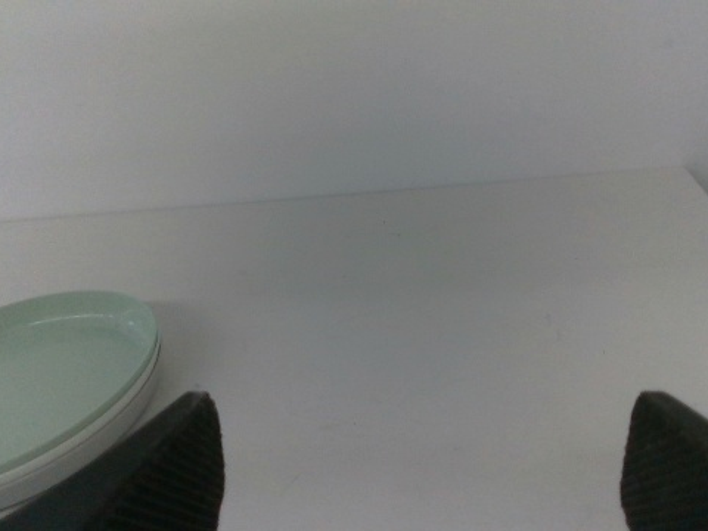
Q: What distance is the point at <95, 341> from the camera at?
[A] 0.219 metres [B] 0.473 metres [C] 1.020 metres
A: B
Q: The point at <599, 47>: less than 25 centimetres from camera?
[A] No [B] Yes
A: A
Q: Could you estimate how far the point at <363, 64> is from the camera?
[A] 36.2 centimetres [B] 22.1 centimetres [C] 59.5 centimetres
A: C
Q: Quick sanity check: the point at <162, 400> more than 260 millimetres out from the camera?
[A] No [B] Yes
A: B
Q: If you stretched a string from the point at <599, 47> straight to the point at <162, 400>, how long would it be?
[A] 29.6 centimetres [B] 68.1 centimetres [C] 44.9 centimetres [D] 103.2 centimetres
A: C
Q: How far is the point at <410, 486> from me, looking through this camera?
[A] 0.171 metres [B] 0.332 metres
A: B
